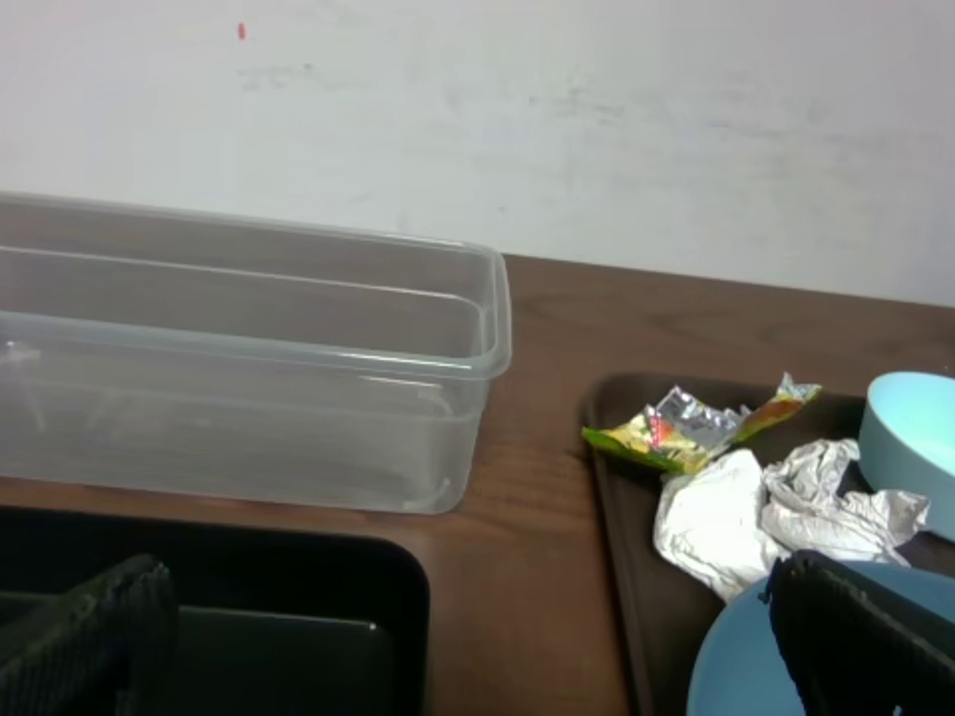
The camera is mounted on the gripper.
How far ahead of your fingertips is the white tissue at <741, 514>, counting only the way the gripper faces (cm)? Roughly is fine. 18 centimetres
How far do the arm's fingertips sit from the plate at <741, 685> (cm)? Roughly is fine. 19 centimetres
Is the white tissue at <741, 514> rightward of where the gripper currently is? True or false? true
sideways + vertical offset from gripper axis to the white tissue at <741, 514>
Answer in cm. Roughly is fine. right 13 centimetres; down 13 centimetres
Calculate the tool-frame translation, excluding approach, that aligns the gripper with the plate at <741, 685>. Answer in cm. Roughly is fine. right 10 centimetres; down 14 centimetres
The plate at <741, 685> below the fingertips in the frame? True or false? true
